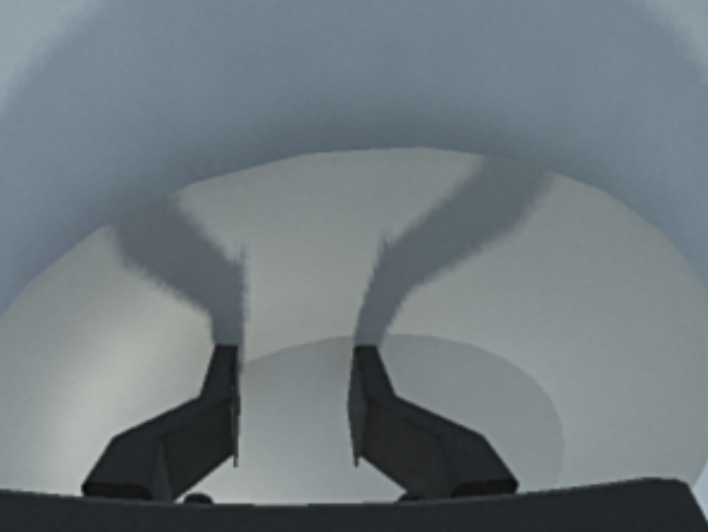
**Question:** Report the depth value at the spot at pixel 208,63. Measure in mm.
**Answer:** around 106 mm

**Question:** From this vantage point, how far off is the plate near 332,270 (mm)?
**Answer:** around 119 mm

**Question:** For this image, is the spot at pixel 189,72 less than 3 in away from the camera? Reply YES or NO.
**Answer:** NO

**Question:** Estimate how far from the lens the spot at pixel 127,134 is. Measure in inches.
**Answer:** around 4.4 in

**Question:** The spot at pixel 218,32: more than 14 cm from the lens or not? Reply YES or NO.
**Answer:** NO

